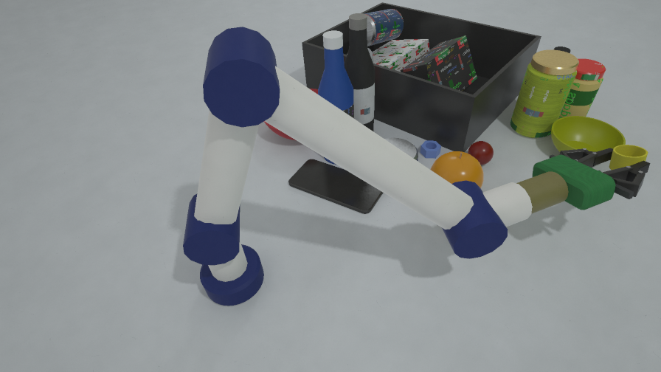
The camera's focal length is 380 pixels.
distance camera to the can at pixel [383, 26]: 82.2 cm
distance camera to the spot at pixel [195, 238]: 42.2 cm
distance camera to the jar at pixel [544, 92]: 67.0 cm
